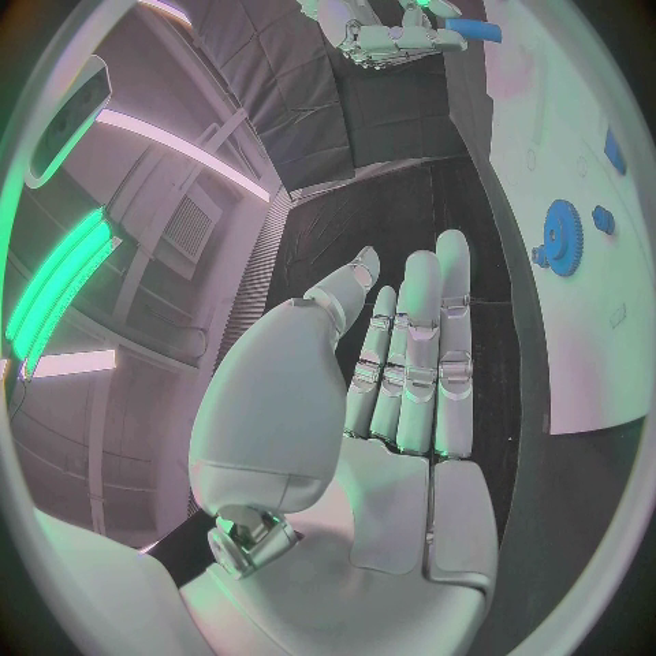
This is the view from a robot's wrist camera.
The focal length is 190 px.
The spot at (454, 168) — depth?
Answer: 29.9 in.
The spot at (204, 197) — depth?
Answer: 57.5 in.
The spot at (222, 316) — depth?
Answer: 54.5 in.
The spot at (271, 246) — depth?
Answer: 51.9 in.
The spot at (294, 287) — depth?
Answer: 40.9 in.
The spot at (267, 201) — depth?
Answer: 65.8 in.
